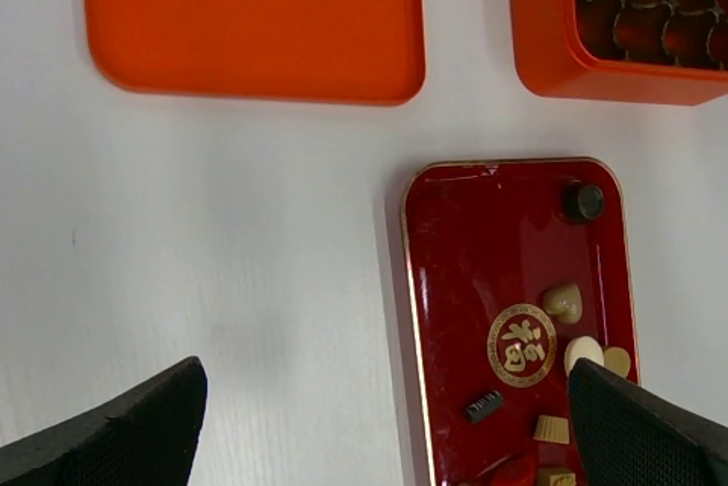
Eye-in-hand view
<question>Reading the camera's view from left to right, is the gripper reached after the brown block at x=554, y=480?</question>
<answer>no</answer>
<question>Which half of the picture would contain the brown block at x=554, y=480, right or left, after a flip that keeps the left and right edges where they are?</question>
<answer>right</answer>
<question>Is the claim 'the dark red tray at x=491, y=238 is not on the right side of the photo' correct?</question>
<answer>no</answer>
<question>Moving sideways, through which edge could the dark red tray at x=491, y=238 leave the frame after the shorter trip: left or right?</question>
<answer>right</answer>
